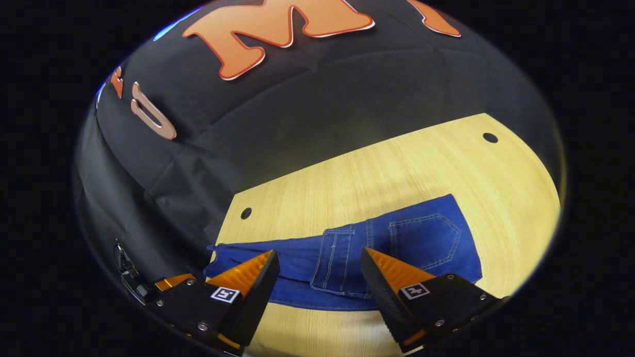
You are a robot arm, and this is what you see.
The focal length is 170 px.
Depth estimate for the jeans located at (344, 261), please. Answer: 23.1 cm.
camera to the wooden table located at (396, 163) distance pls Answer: 40.4 cm.
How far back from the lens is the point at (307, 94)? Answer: 32.9 cm.
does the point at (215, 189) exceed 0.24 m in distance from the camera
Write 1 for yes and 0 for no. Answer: 1
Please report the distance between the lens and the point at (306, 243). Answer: 29.6 cm.
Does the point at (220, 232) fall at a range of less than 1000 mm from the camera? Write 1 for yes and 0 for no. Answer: 1
